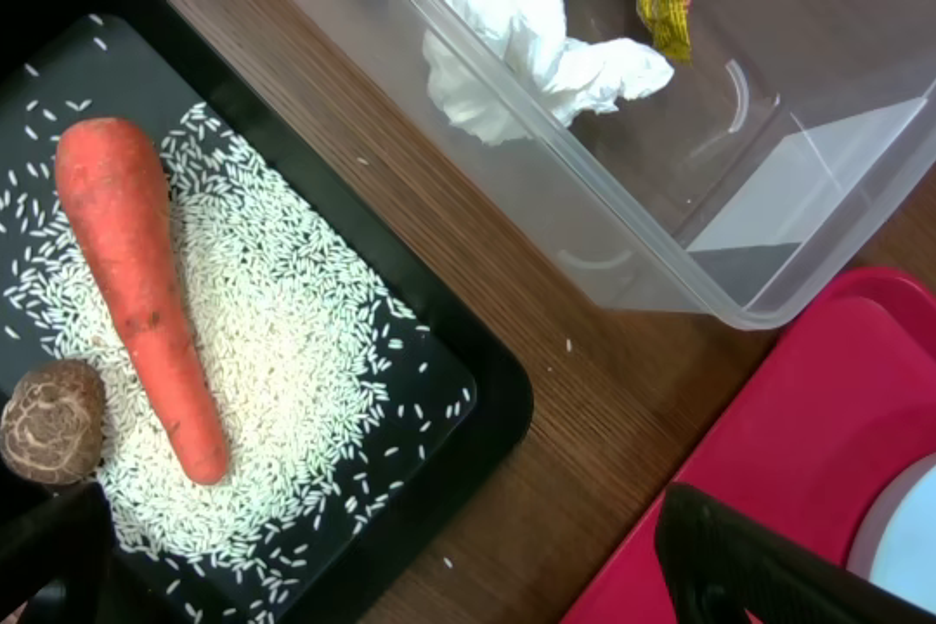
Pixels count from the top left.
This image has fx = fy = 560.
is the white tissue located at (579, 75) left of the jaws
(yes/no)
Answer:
No.
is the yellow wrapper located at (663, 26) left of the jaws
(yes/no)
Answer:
No.
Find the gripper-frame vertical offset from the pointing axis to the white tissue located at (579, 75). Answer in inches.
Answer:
2.3 up
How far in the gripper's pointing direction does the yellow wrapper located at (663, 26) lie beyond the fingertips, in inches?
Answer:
8.6
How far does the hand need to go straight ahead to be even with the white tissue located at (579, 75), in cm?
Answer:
18.8
